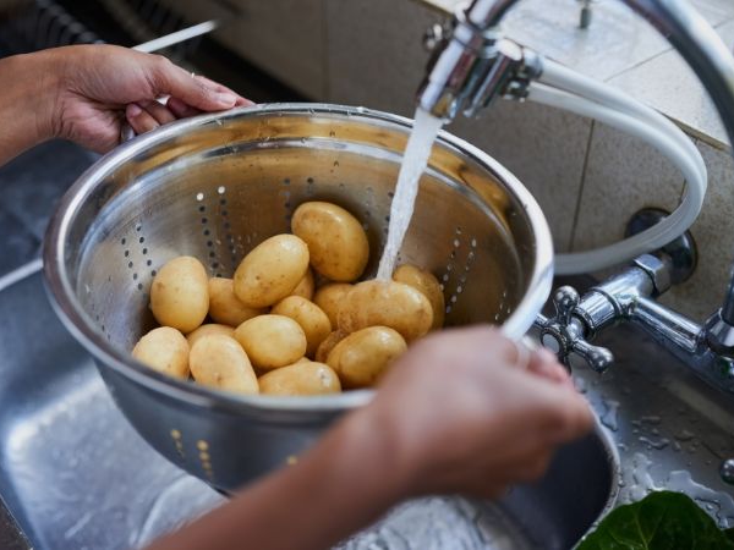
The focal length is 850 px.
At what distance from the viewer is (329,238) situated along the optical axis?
2.09ft

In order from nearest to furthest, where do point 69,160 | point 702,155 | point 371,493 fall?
point 371,493 → point 702,155 → point 69,160

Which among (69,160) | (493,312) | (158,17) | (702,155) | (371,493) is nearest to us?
(371,493)

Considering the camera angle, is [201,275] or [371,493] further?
[201,275]

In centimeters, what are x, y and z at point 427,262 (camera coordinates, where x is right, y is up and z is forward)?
(5, 1, 66)

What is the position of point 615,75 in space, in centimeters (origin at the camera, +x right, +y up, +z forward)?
(24, 19, 82)

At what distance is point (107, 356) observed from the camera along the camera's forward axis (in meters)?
0.44

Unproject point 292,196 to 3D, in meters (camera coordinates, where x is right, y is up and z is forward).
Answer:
(-0.06, 0.06, 0.67)

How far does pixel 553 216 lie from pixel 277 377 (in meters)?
0.44

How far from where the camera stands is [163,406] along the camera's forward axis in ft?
1.46

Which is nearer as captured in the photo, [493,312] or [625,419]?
[493,312]

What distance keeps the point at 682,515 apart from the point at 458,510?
0.23 metres

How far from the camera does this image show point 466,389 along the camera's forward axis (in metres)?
0.36

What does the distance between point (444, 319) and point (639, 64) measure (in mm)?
364

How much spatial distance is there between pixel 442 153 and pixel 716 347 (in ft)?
0.77

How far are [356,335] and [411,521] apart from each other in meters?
0.30

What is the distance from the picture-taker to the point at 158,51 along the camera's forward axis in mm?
1201

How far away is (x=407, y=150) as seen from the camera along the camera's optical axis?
0.55 m

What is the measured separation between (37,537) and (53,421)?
0.14 m

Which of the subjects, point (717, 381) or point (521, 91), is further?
point (717, 381)

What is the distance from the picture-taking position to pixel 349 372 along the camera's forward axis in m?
0.54

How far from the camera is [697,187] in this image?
60cm

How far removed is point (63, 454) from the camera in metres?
0.86
